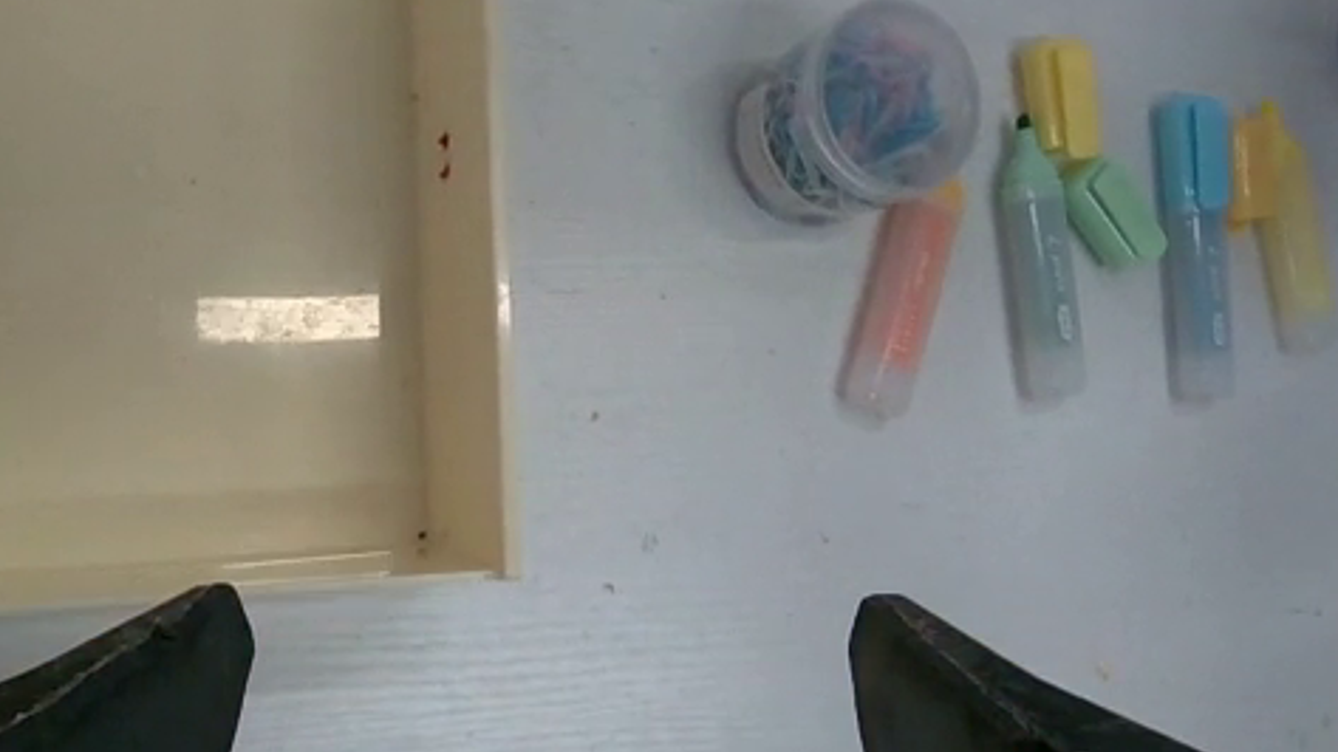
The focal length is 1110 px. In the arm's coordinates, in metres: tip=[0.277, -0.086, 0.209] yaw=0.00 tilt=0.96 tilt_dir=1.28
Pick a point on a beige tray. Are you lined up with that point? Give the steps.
Beige tray: at (111, 298)
Spot straight below the gripper: (330, 558)
Error right in the image ≈ -0.060 m
Error up in the image ≈ 0.073 m
Image right, in the arm's axes = (cos(yaw), sin(yaw)) = (cos(0.00), sin(0.00)) = (1.000, 0.000)
Image up, in the arm's axes = (-sin(yaw), cos(yaw)) = (0.000, 1.000)
Move = error right · image right + error up · image up = -0.060 · (1.000, 0.000) + 0.073 · (0.000, 1.000) = (-0.060, 0.073) m
Goal = tip + move = (0.277, -0.086) + (-0.060, 0.073) = (0.217, -0.013) m
Distance to move = √((-0.060)² + 0.073²) = 0.094 m
Lined up (within 0.02 m)? 0.094 ≥ 0.02, so no
